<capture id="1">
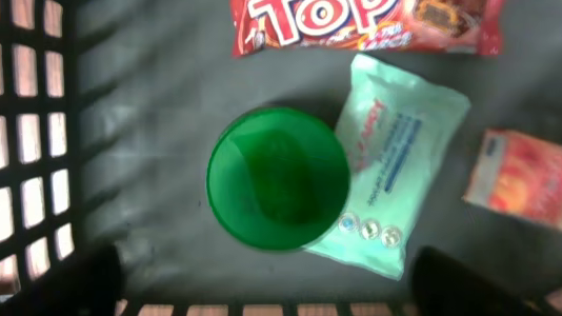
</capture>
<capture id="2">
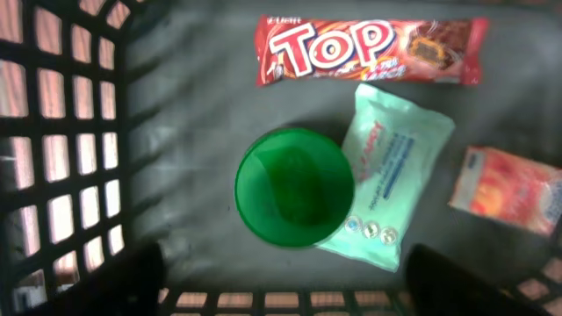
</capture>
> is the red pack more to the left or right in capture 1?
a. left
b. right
b.
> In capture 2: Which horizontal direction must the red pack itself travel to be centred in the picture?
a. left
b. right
a.
